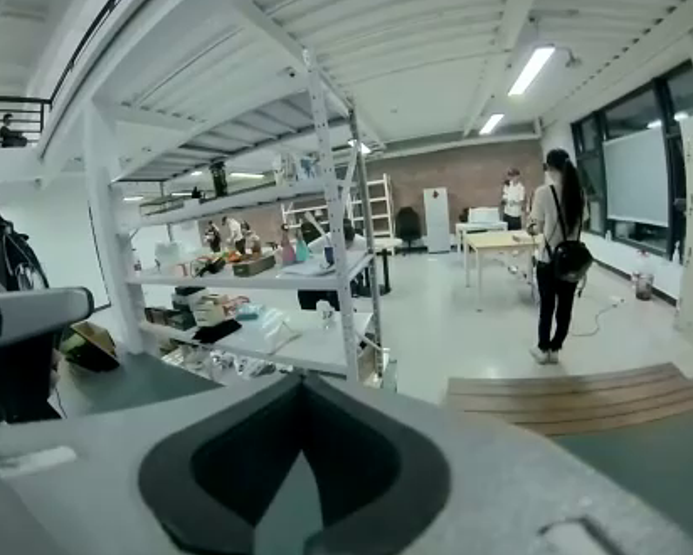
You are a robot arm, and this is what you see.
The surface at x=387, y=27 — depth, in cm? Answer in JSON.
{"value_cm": 165.2}
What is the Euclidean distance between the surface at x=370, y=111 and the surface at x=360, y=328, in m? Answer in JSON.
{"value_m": 3.594}
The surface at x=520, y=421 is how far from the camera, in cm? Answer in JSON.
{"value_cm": 117.9}
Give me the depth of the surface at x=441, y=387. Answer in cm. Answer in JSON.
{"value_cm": 178.6}
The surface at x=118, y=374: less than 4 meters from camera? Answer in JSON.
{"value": true}
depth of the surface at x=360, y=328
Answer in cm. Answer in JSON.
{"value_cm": 154.8}
